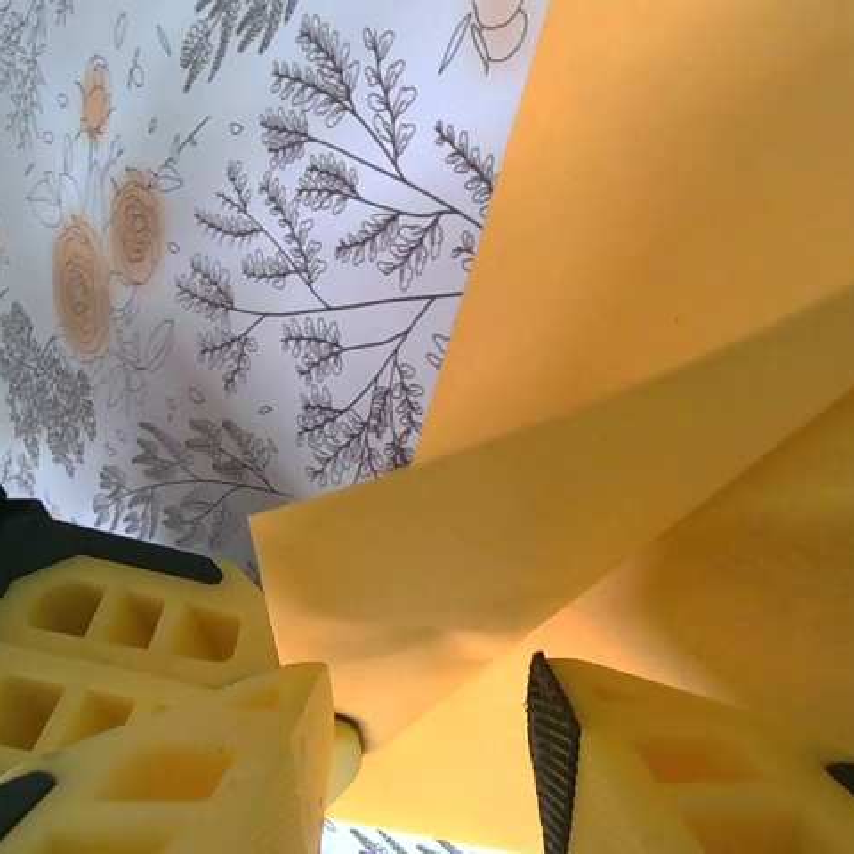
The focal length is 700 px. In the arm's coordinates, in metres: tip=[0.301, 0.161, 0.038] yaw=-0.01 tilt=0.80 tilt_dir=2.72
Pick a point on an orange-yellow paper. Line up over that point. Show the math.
Orange-yellow paper: at (744, 194)
Going straight down, the gripper lands at: (519, 642)
Gap right in the picture ~ 0.029 m
Gap up in the picture ~ 0.063 m
Picture right, in the arm's axes = (cos(yaw), sin(yaw)) = (cos(-0.01), sin(-0.01)) = (1.000, -0.010)
Picture up, in the arm's axes = (-sin(yaw), cos(yaw)) = (0.010, 1.000)
Move = gap right * picture right + gap up * picture up = 0.029 * (1.000, -0.010) + 0.063 * (0.010, 1.000) = (0.030, 0.063) m
New position = tip + move = (0.301, 0.161) + (0.030, 0.063) = (0.331, 0.224) m
Distance to move = sqrt(0.030**2 + 0.063**2) = 0.070 m
Lined up to begin with (within 0.02 m)? 0.070 >= 0.02, so no
